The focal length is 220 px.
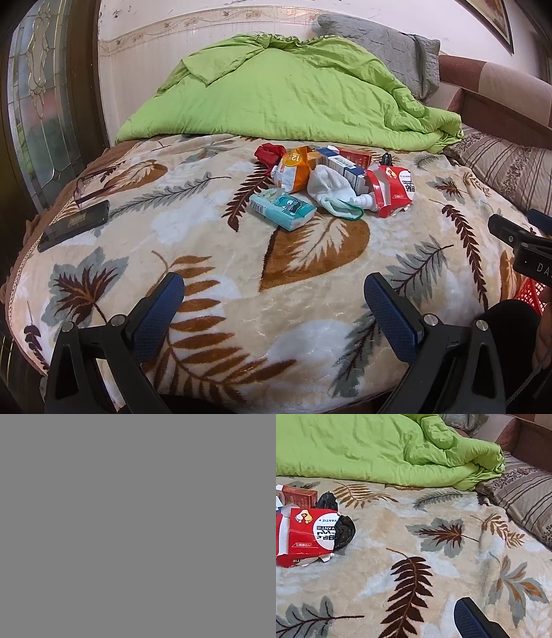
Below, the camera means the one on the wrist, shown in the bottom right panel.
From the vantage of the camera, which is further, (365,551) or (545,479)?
(545,479)

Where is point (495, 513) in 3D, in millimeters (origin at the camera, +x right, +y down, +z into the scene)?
(227, -34, 568)

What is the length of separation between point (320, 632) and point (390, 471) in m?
0.508

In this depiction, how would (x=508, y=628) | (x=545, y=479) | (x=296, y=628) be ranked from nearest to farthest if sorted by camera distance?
(x=296, y=628) < (x=508, y=628) < (x=545, y=479)

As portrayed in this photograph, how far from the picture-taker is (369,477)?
0.587m

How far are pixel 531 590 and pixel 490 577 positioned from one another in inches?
3.79

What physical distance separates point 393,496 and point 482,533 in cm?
23.2

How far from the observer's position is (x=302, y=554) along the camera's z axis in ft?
0.823

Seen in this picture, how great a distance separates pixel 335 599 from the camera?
8.89 inches

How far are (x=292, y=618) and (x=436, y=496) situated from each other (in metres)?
0.504

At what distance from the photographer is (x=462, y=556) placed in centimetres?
37.7

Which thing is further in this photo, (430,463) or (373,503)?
(430,463)

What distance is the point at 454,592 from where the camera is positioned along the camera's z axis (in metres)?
0.288

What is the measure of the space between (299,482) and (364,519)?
0.257m

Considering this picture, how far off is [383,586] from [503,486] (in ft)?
1.898

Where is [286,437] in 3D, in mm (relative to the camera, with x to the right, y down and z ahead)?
(-372, -279, 533)

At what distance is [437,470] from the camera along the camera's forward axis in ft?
2.230

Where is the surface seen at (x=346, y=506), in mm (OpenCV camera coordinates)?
(-143, -43, 443)

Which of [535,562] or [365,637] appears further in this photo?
[535,562]

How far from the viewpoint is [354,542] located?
1.089 ft

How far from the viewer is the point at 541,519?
53.6 cm

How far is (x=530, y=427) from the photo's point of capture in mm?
807

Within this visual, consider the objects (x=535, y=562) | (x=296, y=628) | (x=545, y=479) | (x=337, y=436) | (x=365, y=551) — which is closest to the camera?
(x=296, y=628)
